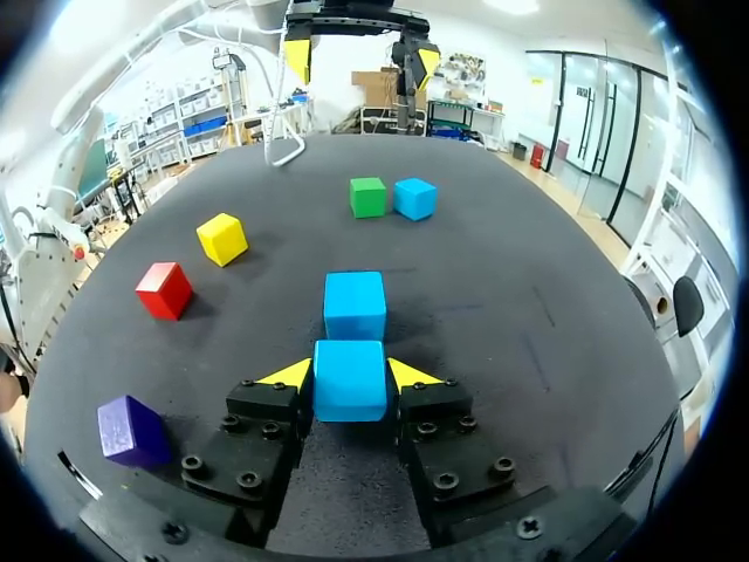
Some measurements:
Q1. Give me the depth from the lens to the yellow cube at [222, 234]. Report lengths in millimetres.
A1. 173 millimetres

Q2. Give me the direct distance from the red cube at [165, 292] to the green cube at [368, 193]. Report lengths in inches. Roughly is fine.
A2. 7 inches

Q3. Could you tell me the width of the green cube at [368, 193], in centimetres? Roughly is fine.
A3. 3 centimetres

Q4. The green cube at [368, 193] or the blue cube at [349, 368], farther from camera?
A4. The green cube

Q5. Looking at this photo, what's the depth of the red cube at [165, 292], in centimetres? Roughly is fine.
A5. 13 centimetres

